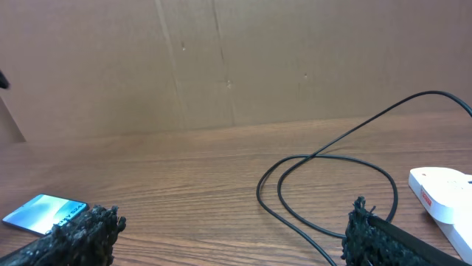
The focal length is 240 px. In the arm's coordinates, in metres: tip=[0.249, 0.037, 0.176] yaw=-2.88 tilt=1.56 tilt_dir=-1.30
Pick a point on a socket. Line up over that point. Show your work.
Socket: at (442, 195)
Where the gripper would land: below the picture
Gap right in the picture: about 0.206 m
Gap up in the picture: about 0.136 m
Picture right, in the arm's axes = (cos(yaw), sin(yaw)) = (cos(-2.88), sin(-2.88)) = (-0.966, -0.259)
Picture up, in the arm's axes = (-sin(yaw), cos(yaw)) = (0.259, -0.966)
Move = gap right * picture right + gap up * picture up = 0.206 * (-0.966, -0.259) + 0.136 * (0.259, -0.966) = (-0.164, -0.185) m
Target = tip + move = (0.249, 0.037) + (-0.164, -0.185) = (0.085, -0.148) m
Distance to move = sqrt((-0.164)^2 + (-0.185)^2) = 0.247 m
Lined up to begin with (within 0.02 m)? 0.247 >= 0.02, so no
